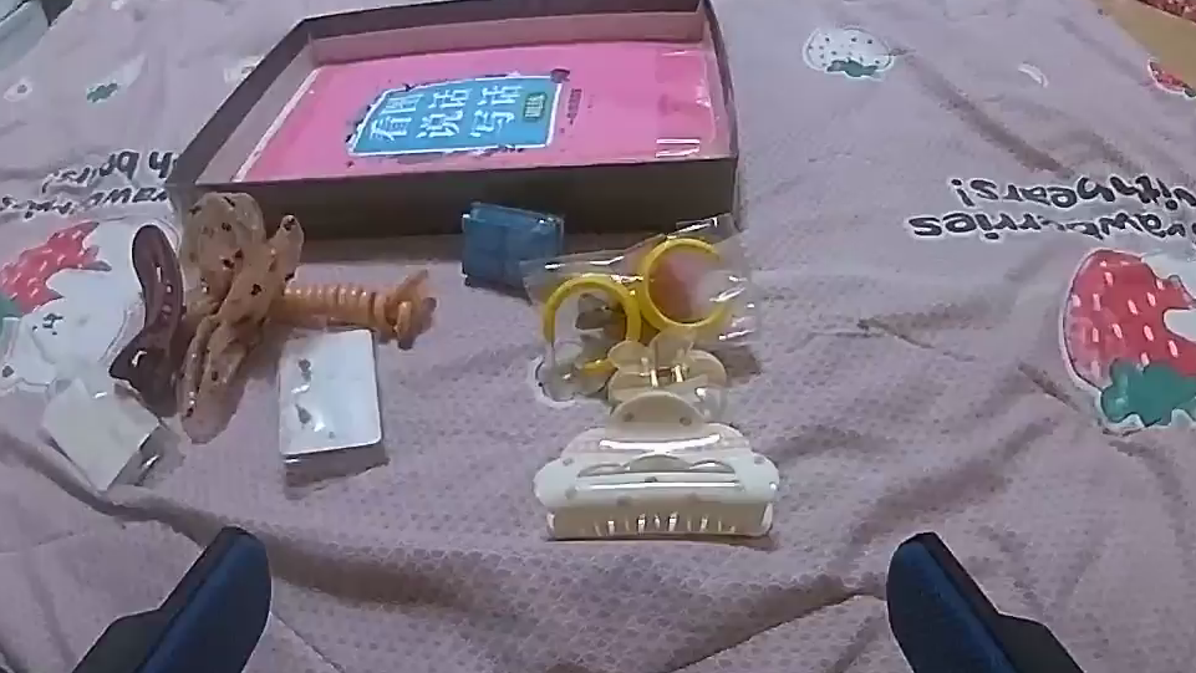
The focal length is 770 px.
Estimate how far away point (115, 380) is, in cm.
30.0
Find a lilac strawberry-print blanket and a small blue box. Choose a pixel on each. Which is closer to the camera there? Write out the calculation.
Lilac strawberry-print blanket: pixel (1052, 334), depth ≈ 28.4 cm
Small blue box: pixel (498, 238), depth ≈ 33.6 cm
Comparison: 28.4 < 33.6
Answer: lilac strawberry-print blanket
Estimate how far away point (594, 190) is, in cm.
35.1
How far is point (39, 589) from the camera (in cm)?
23.9
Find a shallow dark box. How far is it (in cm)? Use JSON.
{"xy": [657, 193], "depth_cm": 35.0}
